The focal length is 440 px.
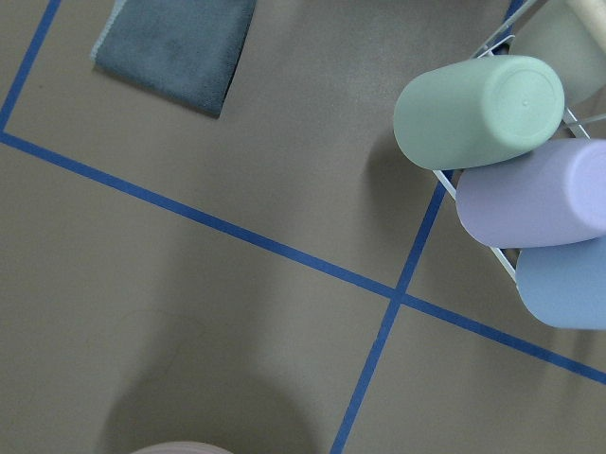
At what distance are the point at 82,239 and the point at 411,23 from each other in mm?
361

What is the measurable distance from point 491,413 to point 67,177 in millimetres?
441

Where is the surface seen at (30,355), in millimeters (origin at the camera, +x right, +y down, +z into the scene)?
(-248, 118, 395)

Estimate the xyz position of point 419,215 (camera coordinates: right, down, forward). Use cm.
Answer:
(10.6, -1.0, 40.0)

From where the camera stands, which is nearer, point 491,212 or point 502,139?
point 502,139

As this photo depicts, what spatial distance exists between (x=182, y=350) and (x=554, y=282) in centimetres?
30.7

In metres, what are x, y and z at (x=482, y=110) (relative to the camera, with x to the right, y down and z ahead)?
(0.099, -0.064, 0.243)

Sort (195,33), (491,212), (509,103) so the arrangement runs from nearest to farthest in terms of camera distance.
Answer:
(509,103) < (491,212) < (195,33)

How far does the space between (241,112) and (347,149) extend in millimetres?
103

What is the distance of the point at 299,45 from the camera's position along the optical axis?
40.4 centimetres

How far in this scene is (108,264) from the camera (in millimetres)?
398

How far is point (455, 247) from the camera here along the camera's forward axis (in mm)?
399

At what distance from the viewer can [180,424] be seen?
394mm

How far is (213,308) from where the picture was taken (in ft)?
1.302

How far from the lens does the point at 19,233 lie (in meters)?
0.398

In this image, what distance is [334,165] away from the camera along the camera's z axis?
401 millimetres

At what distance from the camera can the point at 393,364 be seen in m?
0.396

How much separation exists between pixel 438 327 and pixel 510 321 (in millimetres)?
66

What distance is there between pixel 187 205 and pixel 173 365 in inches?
5.72

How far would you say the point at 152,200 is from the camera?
15.73 inches

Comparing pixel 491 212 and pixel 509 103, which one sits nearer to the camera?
pixel 509 103

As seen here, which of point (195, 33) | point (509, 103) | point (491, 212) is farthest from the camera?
point (195, 33)
